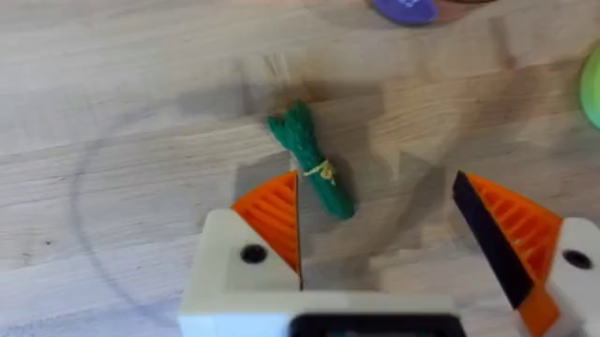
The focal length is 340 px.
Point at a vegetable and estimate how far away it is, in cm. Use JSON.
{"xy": [312, 163], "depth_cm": 27.0}
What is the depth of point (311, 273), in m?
0.303
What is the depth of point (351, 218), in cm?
30.0
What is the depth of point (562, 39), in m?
0.301
